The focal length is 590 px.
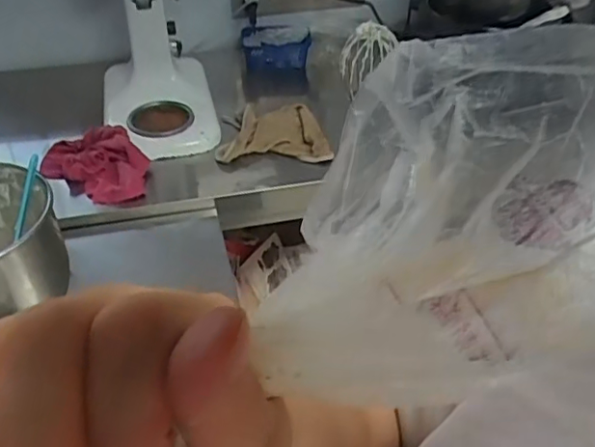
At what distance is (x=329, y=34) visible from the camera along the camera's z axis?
1562 mm

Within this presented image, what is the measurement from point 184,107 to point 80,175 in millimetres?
335

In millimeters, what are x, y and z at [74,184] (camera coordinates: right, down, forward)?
(-421, -73, 1105)

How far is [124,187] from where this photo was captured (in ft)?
3.603

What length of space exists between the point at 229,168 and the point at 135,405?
1.108 m

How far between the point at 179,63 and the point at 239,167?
0.376 m

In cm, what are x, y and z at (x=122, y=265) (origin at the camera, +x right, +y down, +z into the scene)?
(-32.5, 7.9, 109.3)

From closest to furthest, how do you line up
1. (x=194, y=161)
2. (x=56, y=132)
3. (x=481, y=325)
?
(x=481, y=325) < (x=194, y=161) < (x=56, y=132)

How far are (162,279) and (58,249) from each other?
336 millimetres

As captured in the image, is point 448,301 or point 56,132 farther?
point 56,132

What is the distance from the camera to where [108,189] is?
43.04 inches

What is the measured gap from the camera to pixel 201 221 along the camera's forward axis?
110.4 cm

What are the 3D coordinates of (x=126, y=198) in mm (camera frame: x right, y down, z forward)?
(-313, -46, 1077)

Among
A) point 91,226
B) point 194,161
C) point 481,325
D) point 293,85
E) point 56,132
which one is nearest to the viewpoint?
point 481,325

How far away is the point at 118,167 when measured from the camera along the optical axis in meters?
1.123

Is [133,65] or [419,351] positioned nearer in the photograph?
[419,351]

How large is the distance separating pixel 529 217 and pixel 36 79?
1450mm

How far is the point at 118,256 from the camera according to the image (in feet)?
3.549

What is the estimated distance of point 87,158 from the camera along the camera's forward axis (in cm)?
111.5

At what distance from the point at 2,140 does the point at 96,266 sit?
67.7 centimetres

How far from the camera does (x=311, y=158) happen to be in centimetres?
122.7

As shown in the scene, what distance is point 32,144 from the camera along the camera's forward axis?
1.532 m

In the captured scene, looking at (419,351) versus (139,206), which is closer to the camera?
(419,351)
